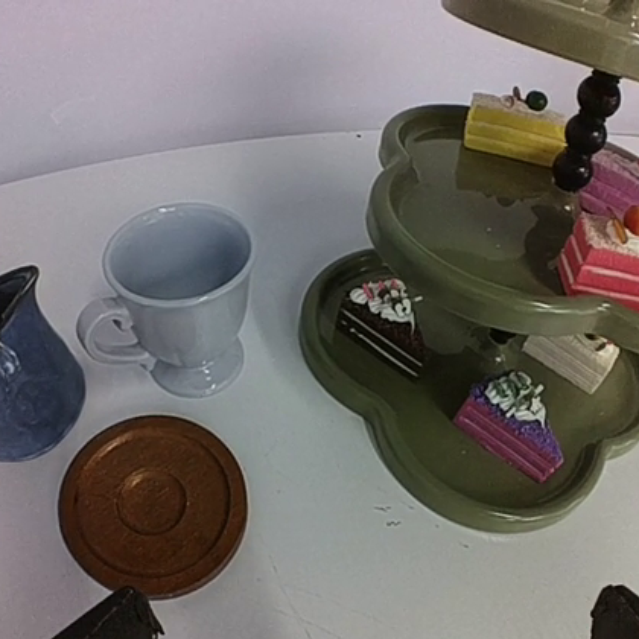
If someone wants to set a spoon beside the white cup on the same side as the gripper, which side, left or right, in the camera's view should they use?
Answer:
right
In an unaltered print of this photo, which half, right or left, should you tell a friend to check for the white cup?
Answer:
left
